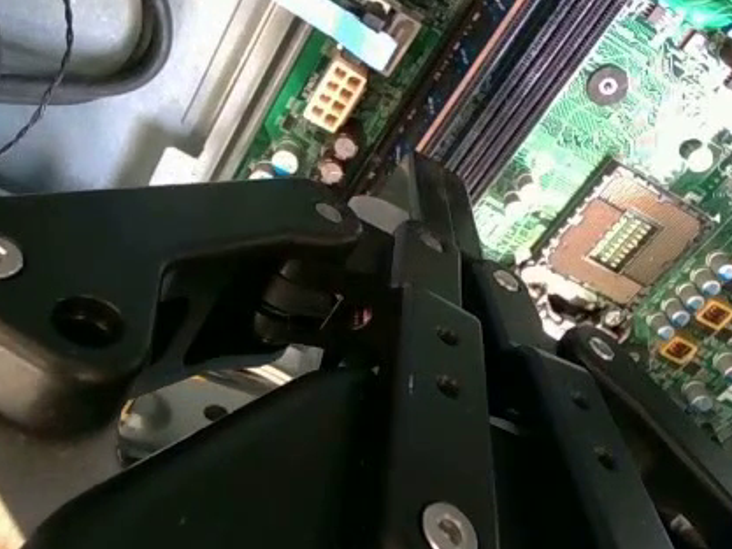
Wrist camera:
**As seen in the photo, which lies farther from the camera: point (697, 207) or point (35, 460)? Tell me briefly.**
Looks like point (697, 207).

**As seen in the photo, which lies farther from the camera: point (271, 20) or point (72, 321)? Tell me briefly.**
Looks like point (271, 20).

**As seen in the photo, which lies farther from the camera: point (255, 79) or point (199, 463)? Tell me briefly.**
Looks like point (255, 79).

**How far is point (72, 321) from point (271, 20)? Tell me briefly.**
About 145 millimetres, straight-line.

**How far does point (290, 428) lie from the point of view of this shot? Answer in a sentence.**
It's roughly 78 millimetres from the lens.

